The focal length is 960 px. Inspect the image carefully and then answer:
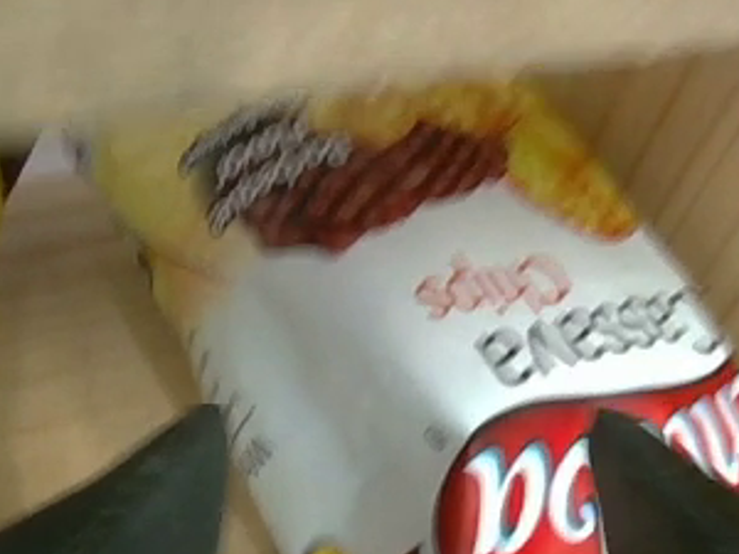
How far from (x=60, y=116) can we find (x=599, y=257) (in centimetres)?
19.2

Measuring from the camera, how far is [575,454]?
7.89 inches

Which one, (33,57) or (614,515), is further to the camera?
(614,515)

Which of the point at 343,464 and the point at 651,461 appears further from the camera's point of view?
the point at 343,464

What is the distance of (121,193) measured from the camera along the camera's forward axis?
0.255m

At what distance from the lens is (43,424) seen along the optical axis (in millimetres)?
264

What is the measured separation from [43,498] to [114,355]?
0.160 feet

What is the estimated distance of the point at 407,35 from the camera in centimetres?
7.1

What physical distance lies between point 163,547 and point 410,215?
0.126 metres

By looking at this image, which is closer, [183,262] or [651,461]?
[651,461]

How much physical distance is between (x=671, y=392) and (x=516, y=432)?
0.162 feet

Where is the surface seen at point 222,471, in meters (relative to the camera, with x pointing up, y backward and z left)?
(-0.030, -0.146, 0.022)

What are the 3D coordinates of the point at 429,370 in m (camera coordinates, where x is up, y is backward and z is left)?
(-0.020, -0.200, -0.013)

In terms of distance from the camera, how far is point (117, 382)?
0.910 ft

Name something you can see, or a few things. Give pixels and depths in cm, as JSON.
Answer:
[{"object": "shelf board", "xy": [67, 355], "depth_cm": 28.0}]

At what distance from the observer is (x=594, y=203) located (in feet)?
0.835

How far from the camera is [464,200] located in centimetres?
23.3

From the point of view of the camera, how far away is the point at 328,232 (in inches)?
8.64
